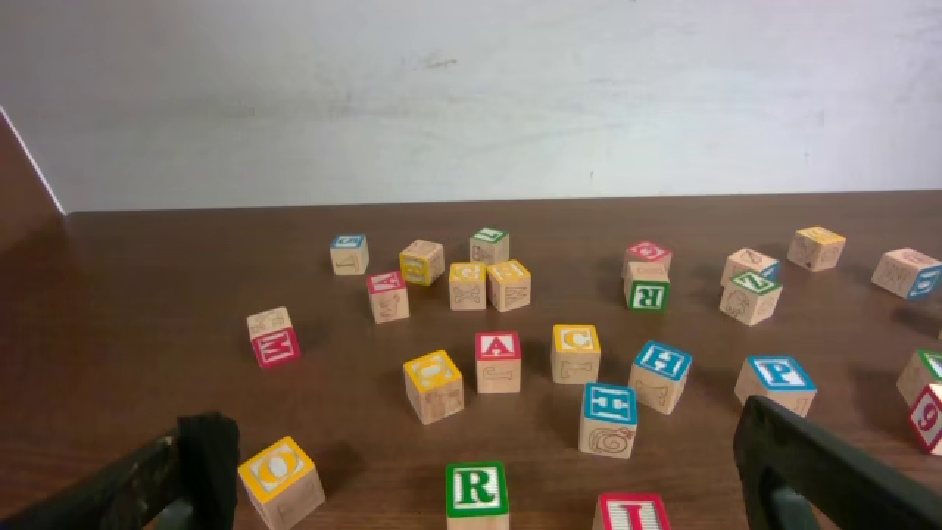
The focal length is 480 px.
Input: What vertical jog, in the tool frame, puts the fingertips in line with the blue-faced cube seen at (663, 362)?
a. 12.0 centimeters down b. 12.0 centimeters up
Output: a.
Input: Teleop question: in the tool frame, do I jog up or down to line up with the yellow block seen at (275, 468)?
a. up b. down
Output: b.
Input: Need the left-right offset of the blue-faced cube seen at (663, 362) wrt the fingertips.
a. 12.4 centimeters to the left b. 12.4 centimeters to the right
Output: b.
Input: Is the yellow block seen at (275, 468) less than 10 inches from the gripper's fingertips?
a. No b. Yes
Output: b.
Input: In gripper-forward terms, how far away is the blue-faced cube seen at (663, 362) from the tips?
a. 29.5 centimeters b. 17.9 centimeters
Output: b.
